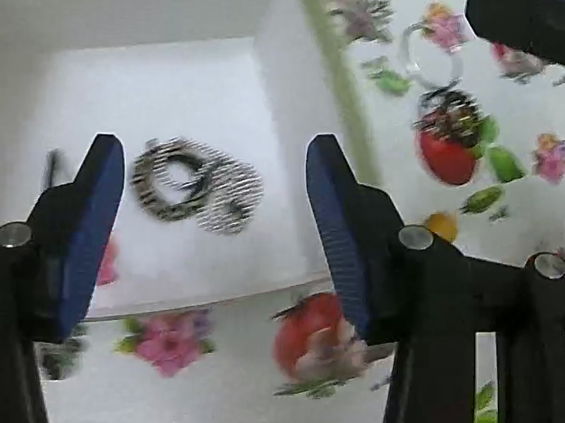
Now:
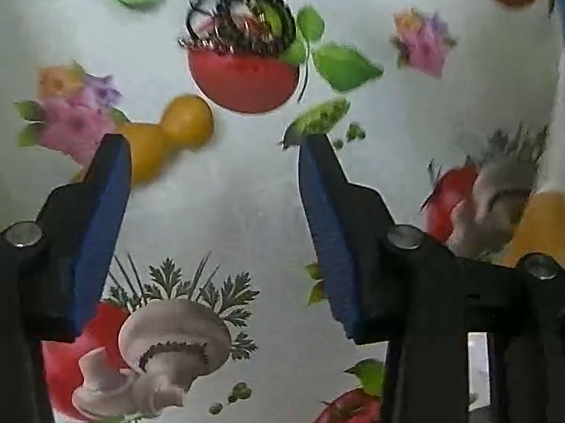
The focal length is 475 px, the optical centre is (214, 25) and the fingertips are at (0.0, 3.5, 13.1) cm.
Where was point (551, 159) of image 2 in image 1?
out of view
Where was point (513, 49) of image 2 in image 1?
out of view
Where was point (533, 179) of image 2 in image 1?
out of view
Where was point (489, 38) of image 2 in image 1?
out of view
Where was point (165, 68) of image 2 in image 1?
[403, 140]
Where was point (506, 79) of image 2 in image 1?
out of view
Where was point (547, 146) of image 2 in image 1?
out of view
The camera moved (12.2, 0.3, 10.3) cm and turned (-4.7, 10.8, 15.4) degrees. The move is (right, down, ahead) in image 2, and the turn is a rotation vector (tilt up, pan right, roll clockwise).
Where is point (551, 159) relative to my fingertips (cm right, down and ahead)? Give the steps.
In image 1: out of view, so can't triangulate
Depth: about 19.8 cm
Right of the camera: about 17.9 cm
Down from the camera: about 7.1 cm
Offset = (right, down, depth) - fingertips = (17.9, 7.1, 19.8) - (0.0, 3.5, 13.1) = (17.9, 3.6, 6.7) cm
Would the fingertips close on that exact spot? no
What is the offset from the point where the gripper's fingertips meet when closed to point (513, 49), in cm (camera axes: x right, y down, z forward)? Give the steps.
In image 1: out of view, so can't triangulate
Depth: about 28.9 cm
Right of the camera: about 21.3 cm
Down from the camera: about 1.7 cm
Offset = (right, down, depth) - fingertips = (21.3, 1.7, 28.9) - (0.0, 3.5, 13.1) = (21.3, -1.8, 15.8) cm
Would the fingertips close on that exact spot? no
